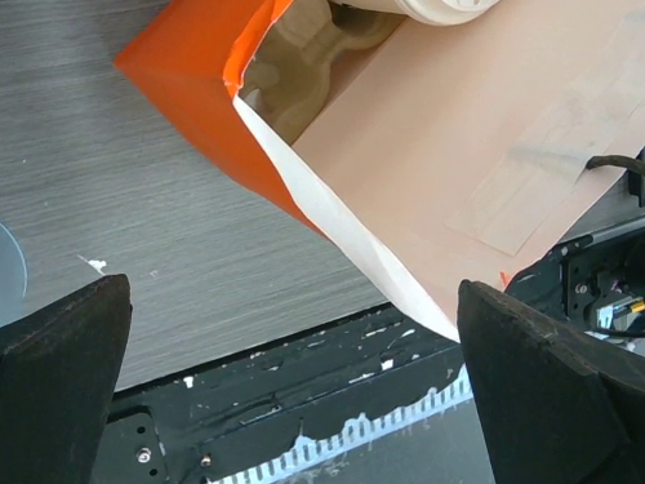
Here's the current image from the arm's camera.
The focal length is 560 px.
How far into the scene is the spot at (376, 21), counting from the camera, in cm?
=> 36.9 centimetres.
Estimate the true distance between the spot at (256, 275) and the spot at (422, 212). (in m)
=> 0.225 metres.
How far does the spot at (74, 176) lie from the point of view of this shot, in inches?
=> 14.0 inches.
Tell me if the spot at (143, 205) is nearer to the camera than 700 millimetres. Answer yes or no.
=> Yes.
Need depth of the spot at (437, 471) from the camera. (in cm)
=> 57.2 centimetres.
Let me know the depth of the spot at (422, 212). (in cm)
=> 23.0 centimetres.
